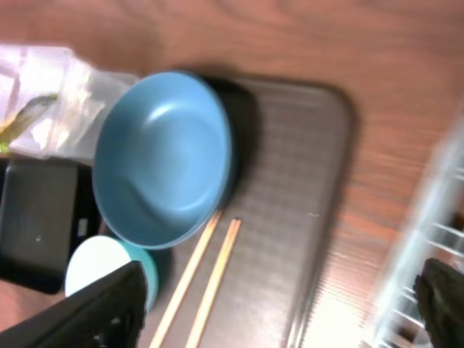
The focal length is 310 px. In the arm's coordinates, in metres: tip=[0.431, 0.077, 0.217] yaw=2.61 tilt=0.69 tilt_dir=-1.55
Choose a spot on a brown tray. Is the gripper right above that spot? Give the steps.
Brown tray: pixel (290, 116)
Spot straight below the gripper: (370, 241)
Error right in the picture ~ -0.081 m
Error up in the picture ~ 0.131 m
Picture right, in the arm's axes = (cos(yaw), sin(yaw)) = (cos(2.61), sin(2.61)) = (-0.862, 0.507)
Picture up, in the arm's axes = (-sin(yaw), cos(yaw)) = (-0.507, -0.862)
Move = error right * picture right + error up * picture up = -0.081 * (-0.862, 0.507) + 0.131 * (-0.507, -0.862) = (0.003, -0.154) m
New position = tip + move = (0.431, 0.077) + (0.003, -0.154) = (0.434, -0.077) m
Distance to move = sqrt(0.003**2 + (-0.154)**2) = 0.154 m
Lined up (within 0.02 m)? 0.154 >= 0.02, so no
